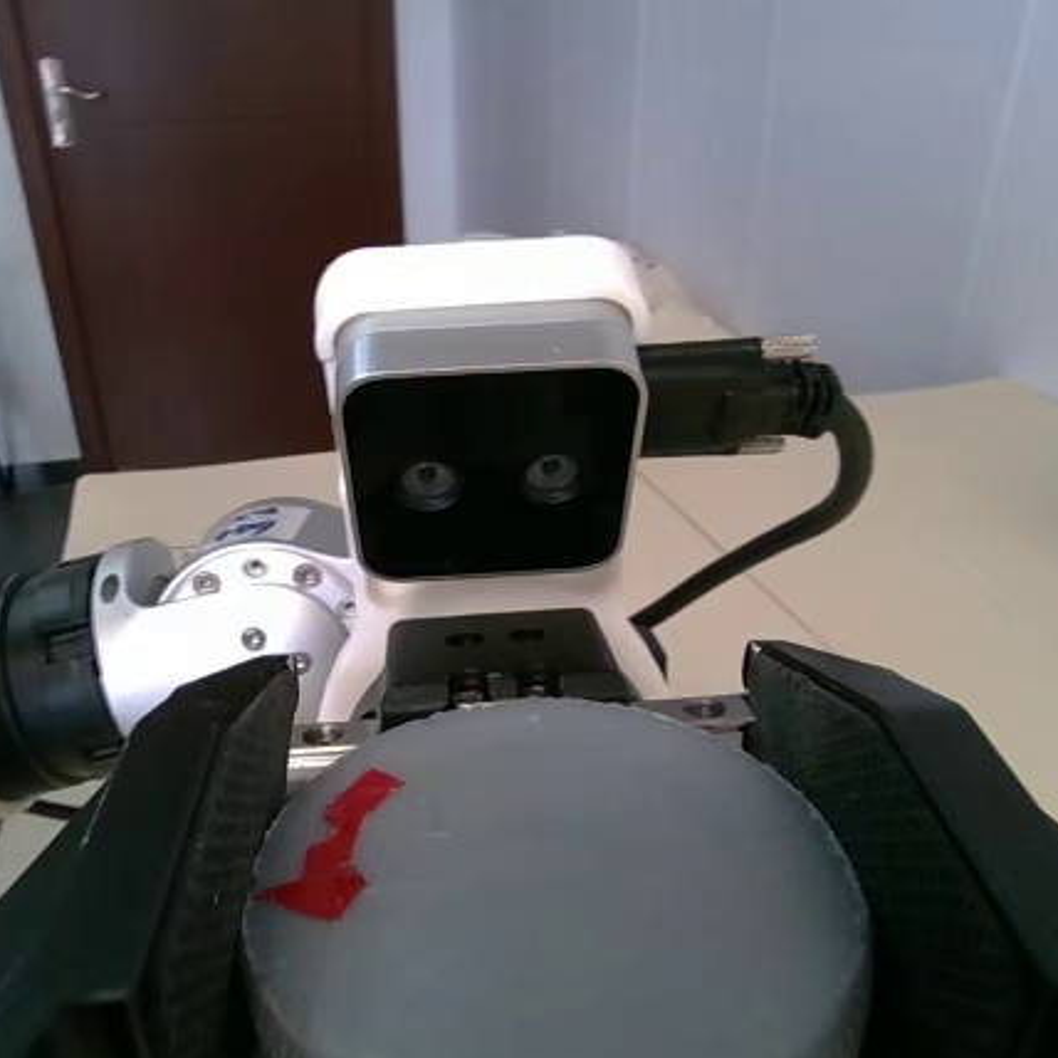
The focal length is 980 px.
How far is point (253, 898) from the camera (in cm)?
7.6
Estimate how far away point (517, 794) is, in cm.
8.2
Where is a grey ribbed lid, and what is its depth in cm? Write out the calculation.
Location: (589, 970)
Edges: (245, 943), (866, 943)
Size in pixels = 866 − 245 = 621 px
Real size ≈ 4.5 cm
Distance = focal length × real size / size in pixels = 980 × 4.5 / 621 = 7.1 cm
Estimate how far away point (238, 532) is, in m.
0.237
